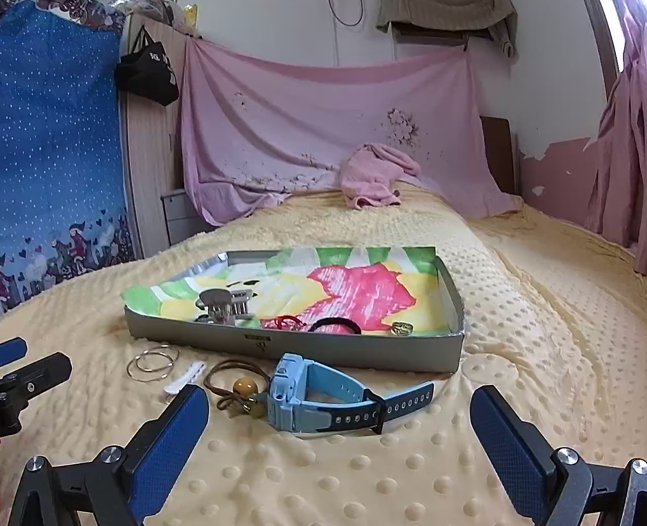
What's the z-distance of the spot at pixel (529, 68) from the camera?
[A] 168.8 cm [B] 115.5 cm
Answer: [B]
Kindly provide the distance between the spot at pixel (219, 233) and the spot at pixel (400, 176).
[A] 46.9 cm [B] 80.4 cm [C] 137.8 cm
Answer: [B]
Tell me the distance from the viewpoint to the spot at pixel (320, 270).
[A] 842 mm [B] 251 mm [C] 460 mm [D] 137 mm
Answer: [C]
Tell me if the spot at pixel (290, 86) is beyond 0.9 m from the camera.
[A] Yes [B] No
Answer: [A]
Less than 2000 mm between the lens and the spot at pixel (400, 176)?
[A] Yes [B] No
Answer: [A]
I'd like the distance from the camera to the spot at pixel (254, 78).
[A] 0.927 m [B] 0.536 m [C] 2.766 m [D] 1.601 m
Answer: [D]
